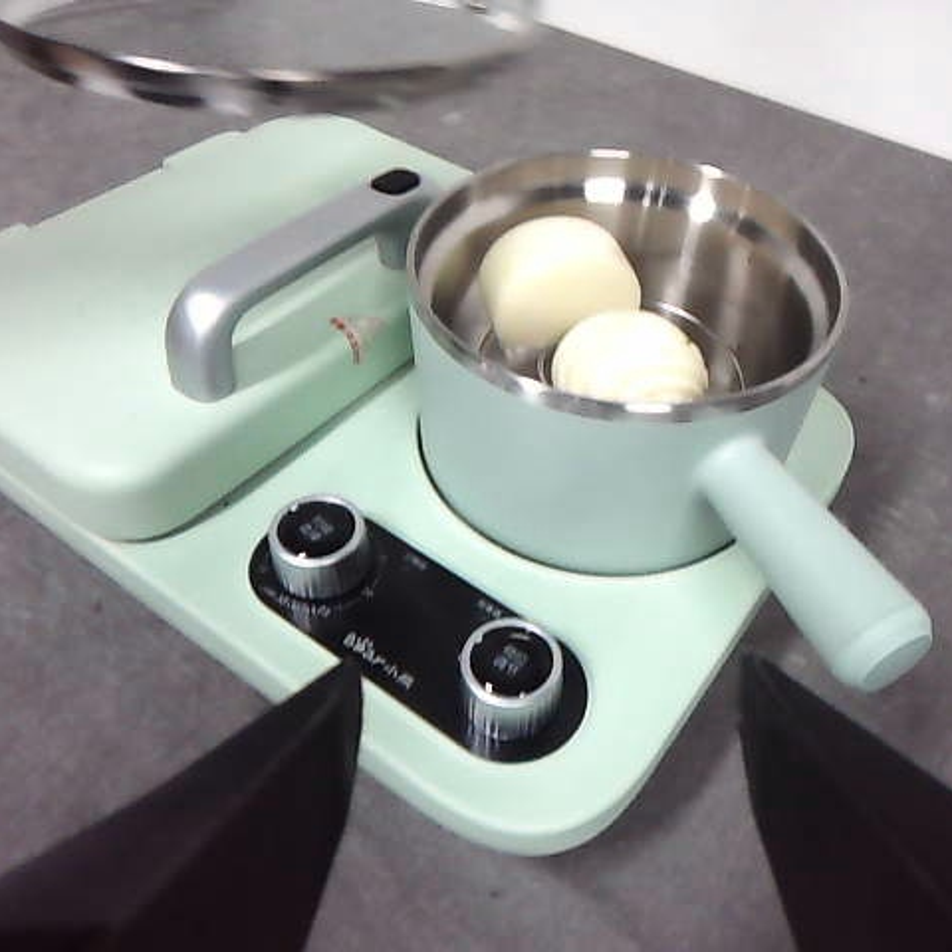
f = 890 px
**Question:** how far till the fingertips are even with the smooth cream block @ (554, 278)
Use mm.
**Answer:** 244 mm

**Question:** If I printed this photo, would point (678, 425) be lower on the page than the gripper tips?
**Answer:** No

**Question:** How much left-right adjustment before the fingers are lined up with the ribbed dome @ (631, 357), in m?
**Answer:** Right by 0.028 m

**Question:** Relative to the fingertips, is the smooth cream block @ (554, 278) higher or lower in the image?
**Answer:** Higher

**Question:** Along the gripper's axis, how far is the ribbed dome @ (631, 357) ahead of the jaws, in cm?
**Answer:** 20.0 cm

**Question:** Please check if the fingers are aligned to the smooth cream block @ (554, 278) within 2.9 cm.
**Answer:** Yes

